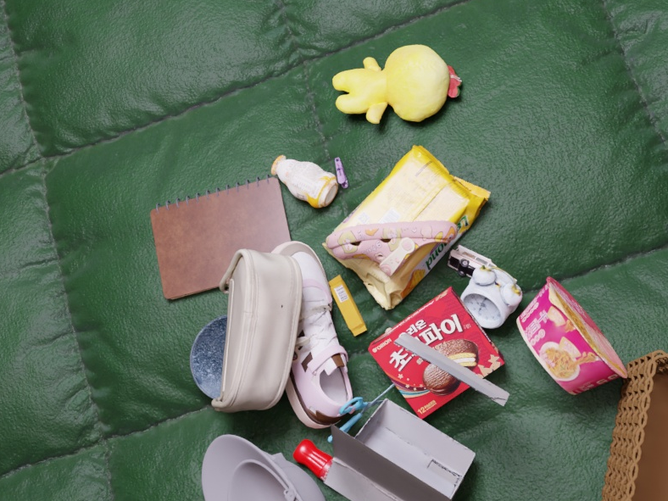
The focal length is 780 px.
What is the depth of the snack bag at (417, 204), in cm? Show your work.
Opposite edges: (487, 190), (379, 305)
Real size ≈ 25.0 cm
Apparent size = √((487 − 379)² + (305 − 190)²) = 158 px
Distance = focal length × real size ÷ apparent size = 780 × 25.0 ÷ 158 = 123.4 cm
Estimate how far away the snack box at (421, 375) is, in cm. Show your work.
Opposite edges: (393, 383), (478, 324)
Real size ≈ 15.5 cm
Apparent size = √((478 − 393)² + (383 − 324)²) = 103 px
Distance = focal length × real size ÷ apparent size = 780 × 15.5 ÷ 103 = 117.4 cm
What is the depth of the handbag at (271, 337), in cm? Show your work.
Opposite edges: (276, 247), (232, 412)
Real size ≈ 24.9 cm
Apparent size = √((276 − 232)² + (412 − 247)²) = 171 px
Distance = focal length × real size ÷ apparent size = 780 × 24.9 ÷ 171 = 113.6 cm
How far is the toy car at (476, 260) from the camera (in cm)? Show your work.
Opposite edges: (451, 248), (505, 273)
Real size ≈ 9.2 cm
Apparent size = √((505 − 451)² + (273 − 248)²) = 60 px
Distance = focal length × real size ÷ apparent size = 780 × 9.2 ÷ 60 = 119.6 cm
